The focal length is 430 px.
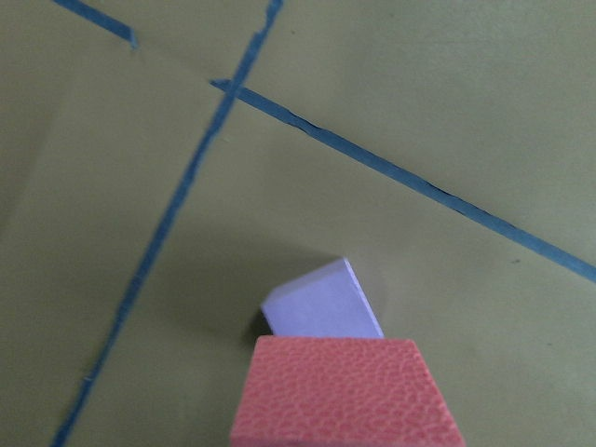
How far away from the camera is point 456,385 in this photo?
1.038 feet

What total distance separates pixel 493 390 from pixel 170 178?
0.943ft

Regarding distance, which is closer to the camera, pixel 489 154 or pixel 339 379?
pixel 339 379

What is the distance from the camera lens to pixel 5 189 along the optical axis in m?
0.341

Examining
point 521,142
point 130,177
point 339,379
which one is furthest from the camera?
point 130,177

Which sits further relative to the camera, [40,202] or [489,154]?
[40,202]

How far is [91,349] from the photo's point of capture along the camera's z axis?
1.109 ft

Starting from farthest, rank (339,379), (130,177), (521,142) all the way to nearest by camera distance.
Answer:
(130,177) → (521,142) → (339,379)

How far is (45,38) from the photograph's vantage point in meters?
0.336

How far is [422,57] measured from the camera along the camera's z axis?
315 mm

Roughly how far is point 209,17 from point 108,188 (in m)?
0.152

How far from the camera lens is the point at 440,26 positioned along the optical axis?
31.3cm

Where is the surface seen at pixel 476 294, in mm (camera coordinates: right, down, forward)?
(129, 53, 314)

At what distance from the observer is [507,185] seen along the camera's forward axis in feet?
1.023

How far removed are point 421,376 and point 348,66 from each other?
251 mm

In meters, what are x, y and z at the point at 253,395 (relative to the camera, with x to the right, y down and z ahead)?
(-0.013, 0.049, 0.123)

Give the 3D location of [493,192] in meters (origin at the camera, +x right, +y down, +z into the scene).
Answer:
(0.141, -0.022, 0.313)

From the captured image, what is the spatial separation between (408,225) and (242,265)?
128 millimetres

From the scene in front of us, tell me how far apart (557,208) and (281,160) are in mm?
203

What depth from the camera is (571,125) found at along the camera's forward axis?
0.308 m

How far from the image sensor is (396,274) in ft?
1.045

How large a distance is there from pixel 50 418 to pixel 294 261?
0.233 metres
